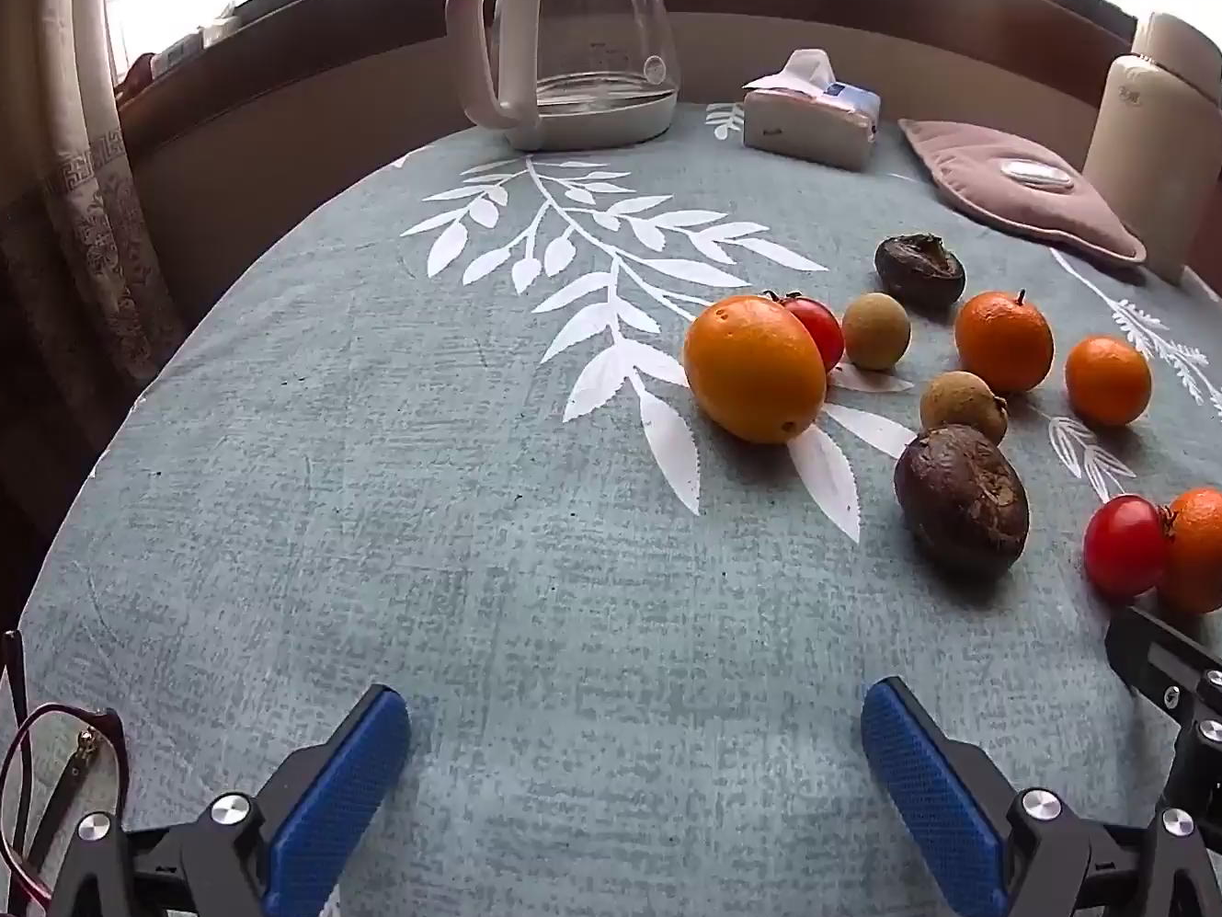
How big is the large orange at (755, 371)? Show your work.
Actual span ≈ 4.3 cm
Edge pixels: (716, 302), (793, 437)
Span in pixels = sqrt((793 - 716)^2 + (437 - 302)^2) = 155 px
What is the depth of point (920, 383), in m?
0.18
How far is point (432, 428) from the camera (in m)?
0.17
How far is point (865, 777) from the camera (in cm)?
10.1
